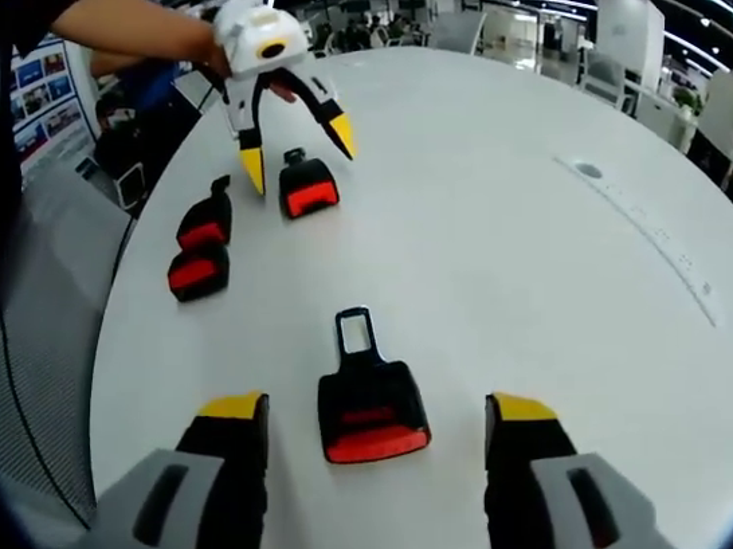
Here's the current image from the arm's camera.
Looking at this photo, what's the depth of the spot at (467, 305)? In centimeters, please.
17.5 cm
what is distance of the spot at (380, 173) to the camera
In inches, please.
11.3 in
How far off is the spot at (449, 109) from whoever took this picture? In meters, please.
0.413 m
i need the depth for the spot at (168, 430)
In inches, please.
5.3 in
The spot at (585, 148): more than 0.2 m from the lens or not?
yep
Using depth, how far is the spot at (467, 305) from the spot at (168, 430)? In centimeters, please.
22.1 cm
